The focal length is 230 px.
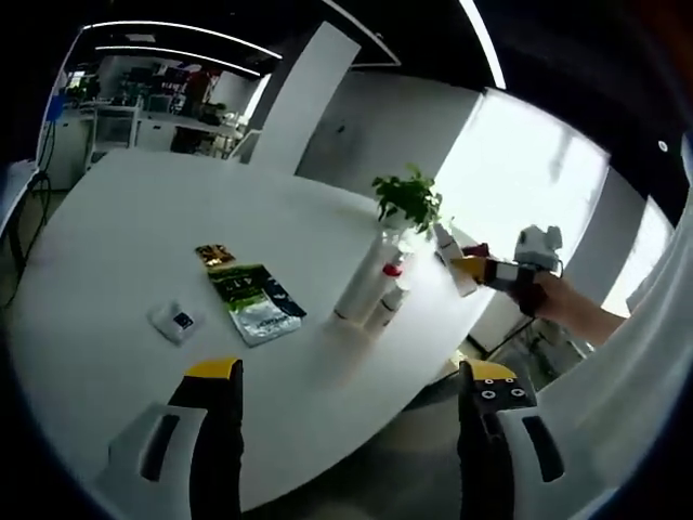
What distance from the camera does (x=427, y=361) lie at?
0.402 m

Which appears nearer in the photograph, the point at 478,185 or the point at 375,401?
the point at 375,401

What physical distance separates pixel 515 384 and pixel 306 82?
3198mm

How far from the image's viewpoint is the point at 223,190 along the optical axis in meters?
0.635

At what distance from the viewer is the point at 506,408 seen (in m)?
0.060

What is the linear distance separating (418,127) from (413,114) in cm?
23.6

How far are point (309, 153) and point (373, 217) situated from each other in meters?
2.981

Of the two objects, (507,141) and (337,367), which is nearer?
(337,367)

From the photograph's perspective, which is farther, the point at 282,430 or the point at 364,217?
the point at 364,217

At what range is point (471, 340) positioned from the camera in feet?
7.312

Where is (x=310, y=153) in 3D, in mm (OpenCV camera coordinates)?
(-698, -1813, 3582)

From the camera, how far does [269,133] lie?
242.1 cm

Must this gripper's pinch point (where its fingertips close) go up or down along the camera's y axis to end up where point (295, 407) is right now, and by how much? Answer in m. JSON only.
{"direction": "down", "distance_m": 0.122}

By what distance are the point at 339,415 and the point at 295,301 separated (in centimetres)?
20.7

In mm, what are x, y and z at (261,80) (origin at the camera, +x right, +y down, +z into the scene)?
(-2288, -4562, 4192)

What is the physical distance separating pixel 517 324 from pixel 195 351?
2.608 m

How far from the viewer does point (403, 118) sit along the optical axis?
2617 mm

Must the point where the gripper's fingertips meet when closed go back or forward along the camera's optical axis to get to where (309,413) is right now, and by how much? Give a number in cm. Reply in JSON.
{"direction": "forward", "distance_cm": 9.8}

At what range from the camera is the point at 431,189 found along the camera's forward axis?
1.107 metres

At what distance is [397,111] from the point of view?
104.37 inches

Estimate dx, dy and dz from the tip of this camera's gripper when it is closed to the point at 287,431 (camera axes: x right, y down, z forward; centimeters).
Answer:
(-6.6, 13.6, 6.5)

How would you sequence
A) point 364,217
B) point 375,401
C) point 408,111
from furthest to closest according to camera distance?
1. point 408,111
2. point 364,217
3. point 375,401

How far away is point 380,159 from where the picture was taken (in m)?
2.879

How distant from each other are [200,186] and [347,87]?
374.5 centimetres

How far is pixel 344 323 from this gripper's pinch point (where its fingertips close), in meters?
0.273

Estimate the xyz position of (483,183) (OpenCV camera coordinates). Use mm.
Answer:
(1471, -842, 2142)

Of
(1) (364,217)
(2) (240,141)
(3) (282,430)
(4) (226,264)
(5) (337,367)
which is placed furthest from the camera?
(2) (240,141)
